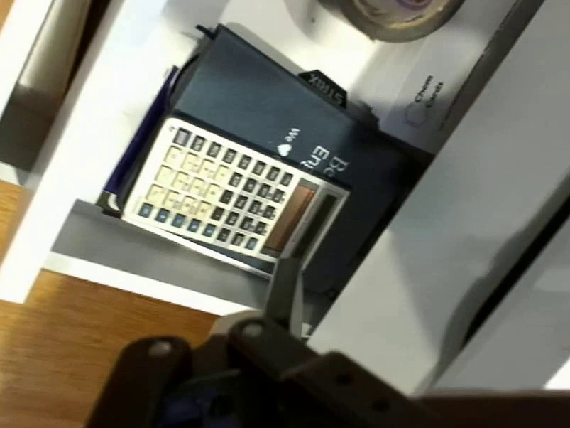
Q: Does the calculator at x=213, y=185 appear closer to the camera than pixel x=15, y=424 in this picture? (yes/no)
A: yes
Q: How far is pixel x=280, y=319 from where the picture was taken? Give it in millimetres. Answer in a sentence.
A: Relative to the camera, pixel x=280, y=319 sits at a depth of 125 millimeters.
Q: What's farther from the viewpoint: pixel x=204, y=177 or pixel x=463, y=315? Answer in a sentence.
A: Of pixel x=204, y=177 and pixel x=463, y=315, the one sitting further away is pixel x=204, y=177.
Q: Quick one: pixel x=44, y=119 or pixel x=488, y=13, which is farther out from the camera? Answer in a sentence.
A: Of pixel x=488, y=13 and pixel x=44, y=119, the one sitting further away is pixel x=44, y=119.
